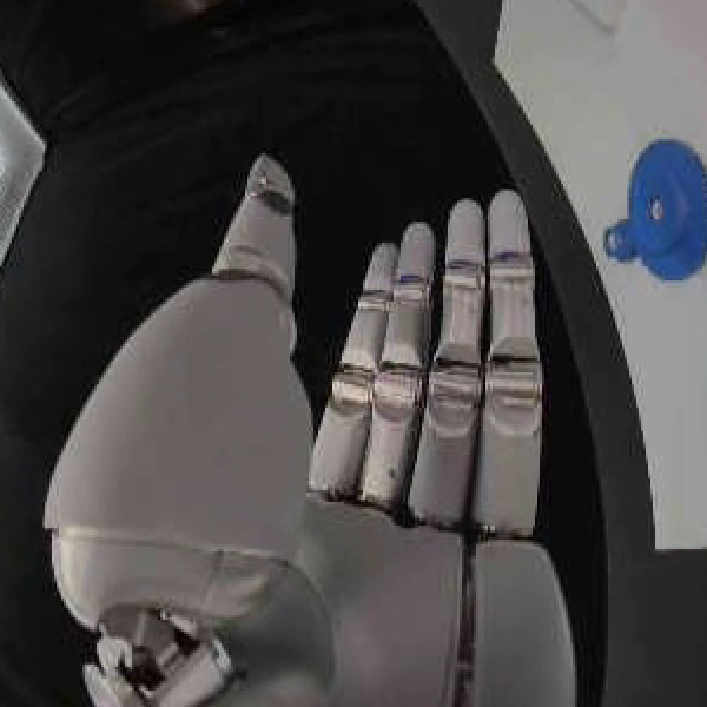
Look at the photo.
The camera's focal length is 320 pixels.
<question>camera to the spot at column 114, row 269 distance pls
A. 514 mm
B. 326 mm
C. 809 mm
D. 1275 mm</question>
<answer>C. 809 mm</answer>
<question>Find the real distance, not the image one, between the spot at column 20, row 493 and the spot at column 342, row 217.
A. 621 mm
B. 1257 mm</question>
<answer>B. 1257 mm</answer>
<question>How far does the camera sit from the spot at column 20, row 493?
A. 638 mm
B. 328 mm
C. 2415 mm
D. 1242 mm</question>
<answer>A. 638 mm</answer>
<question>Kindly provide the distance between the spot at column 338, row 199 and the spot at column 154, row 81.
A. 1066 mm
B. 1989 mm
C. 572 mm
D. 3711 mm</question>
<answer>A. 1066 mm</answer>
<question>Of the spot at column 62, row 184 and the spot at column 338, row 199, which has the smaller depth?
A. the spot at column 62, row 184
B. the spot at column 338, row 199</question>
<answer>B. the spot at column 338, row 199</answer>
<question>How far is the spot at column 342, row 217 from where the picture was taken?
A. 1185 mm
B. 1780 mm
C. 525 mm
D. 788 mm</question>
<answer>D. 788 mm</answer>
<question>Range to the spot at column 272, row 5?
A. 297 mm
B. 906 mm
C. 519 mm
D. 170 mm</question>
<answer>B. 906 mm</answer>
